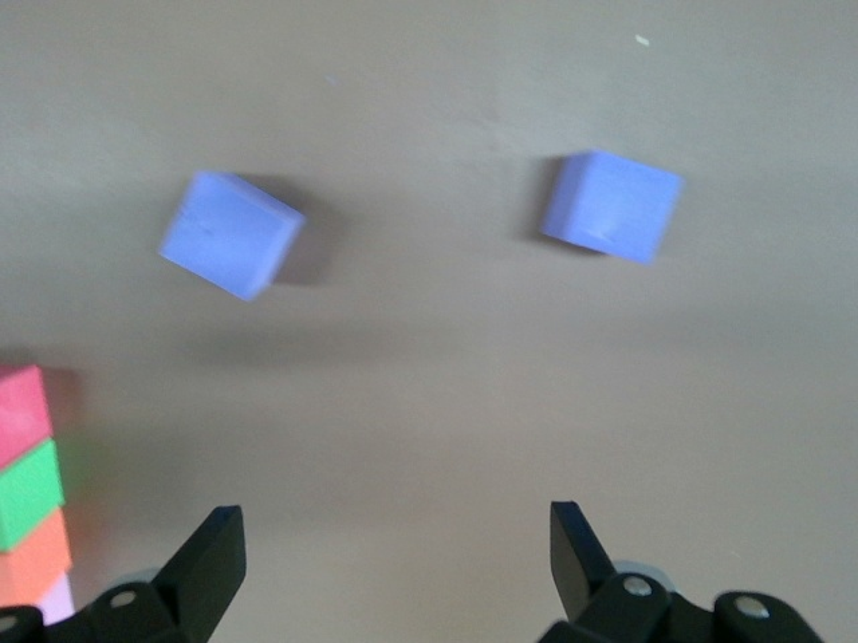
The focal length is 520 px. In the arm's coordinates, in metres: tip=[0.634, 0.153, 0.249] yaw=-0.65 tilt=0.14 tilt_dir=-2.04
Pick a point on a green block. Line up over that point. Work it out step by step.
Green block: pixel (31, 485)
Spot straight below the gripper: (406, 320)
Offset right in the image ~ -0.291 m
Offset up in the image ~ -0.119 m
Image right, in the arm's axes = (cos(yaw), sin(yaw)) = (cos(-0.65), sin(-0.65)) = (0.796, -0.605)
Image up, in the arm's axes = (-sin(yaw), cos(yaw)) = (0.605, 0.796)
Move = offset right * image right + offset up * image up = -0.291 * (0.796, -0.605) + (-0.119) * (0.605, 0.796) = (-0.304, 0.081) m
New position = tip + move = (0.634, 0.153) + (-0.304, 0.081) = (0.330, 0.234) m
Length of the move = sqrt((-0.304)**2 + 0.081**2) = 0.315 m
Lined up before the move (within 0.02 m)? 0.315 >= 0.02, so no
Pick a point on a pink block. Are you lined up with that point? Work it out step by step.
Pink block: pixel (24, 421)
Spot straight below the gripper: (406, 320)
Offset right in the image ~ -0.287 m
Offset up in the image ~ -0.066 m
Image right, in the arm's axes = (cos(yaw), sin(yaw)) = (cos(-0.65), sin(-0.65)) = (0.796, -0.605)
Image up, in the arm's axes = (-sin(yaw), cos(yaw)) = (0.605, 0.796)
Move = offset right * image right + offset up * image up = -0.287 * (0.796, -0.605) + (-0.066) * (0.605, 0.796) = (-0.268, 0.121) m
New position = tip + move = (0.634, 0.153) + (-0.268, 0.121) = (0.366, 0.274) m
Length of the move = sqrt((-0.268)**2 + 0.121**2) = 0.294 m
Lined up (within 0.02 m)? 0.294 >= 0.02, so no
